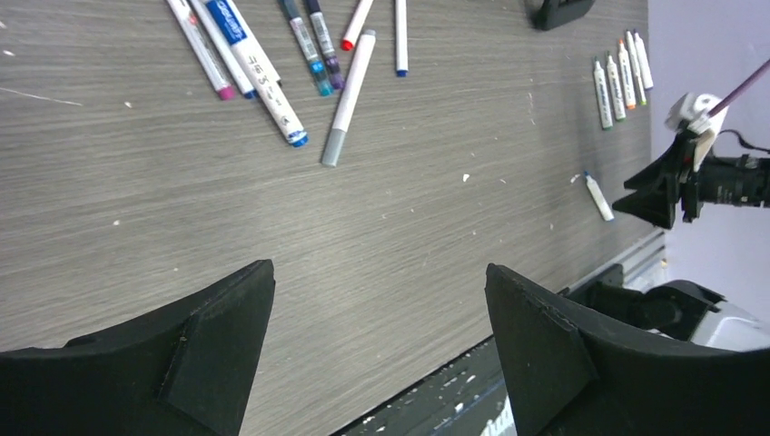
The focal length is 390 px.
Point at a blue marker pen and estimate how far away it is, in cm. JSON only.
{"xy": [313, 59], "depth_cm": 30.1}
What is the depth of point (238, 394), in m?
0.11
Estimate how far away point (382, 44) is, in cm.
34.9
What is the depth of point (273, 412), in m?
0.31
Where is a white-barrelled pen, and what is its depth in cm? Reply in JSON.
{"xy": [360, 64], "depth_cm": 32.5}
